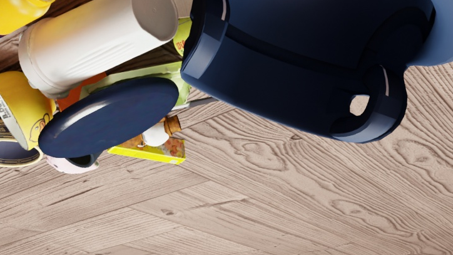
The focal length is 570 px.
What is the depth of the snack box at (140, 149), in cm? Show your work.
Endpoints: (110, 148), (184, 160)
Real span ~ 13.7 cm
Span in the image = sqrt((184 - 110)**2 + (160 - 148)**2) = 75 px
Depth = focal length * real span / span in the image = 570 * 13.7 / 75 = 104.1 cm
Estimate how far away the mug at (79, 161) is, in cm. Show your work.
Endpoints: (80, 114), (80, 173)
Real span ~ 9.5 cm
Span in the image = 173 - 114 = 59 px
Depth = focal length * real span / span in the image = 570 * 9.5 / 59 = 91.8 cm
